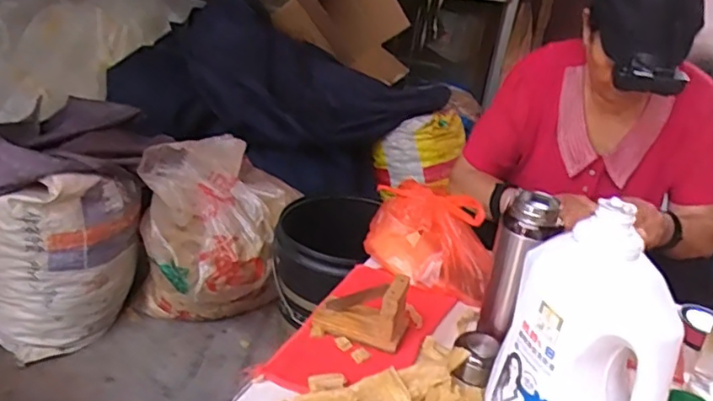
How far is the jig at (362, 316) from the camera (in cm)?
74.7
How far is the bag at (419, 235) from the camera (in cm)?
88.5
